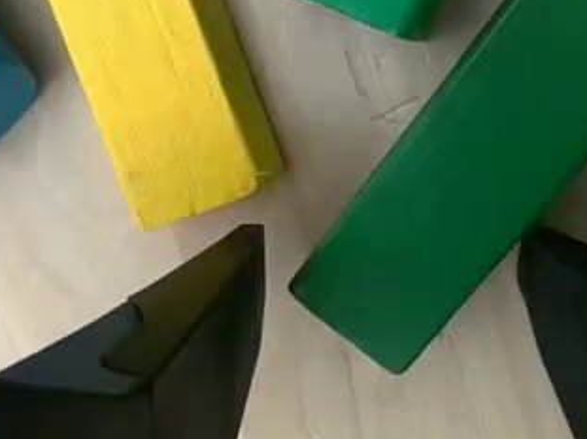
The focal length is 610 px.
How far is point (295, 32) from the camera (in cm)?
10.7
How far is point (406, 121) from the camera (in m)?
0.11
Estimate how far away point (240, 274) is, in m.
0.09
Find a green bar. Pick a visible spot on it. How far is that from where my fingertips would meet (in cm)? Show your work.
Where the fingertips would meet: at (401, 261), depth ≈ 11.0 cm
Green bar: at (501, 142), depth ≈ 8.7 cm
Forward = object depth - fingertip depth = 8.7 - 11.0 = -2.3 cm
Right of the fingertips ≈ 1.2 cm
Down from the fingertips ≈ -2.1 cm
Distance = √(forward² + right² + down²) = √((-2.3)² + 1.2² + (-2.1)²) = 3.3 cm
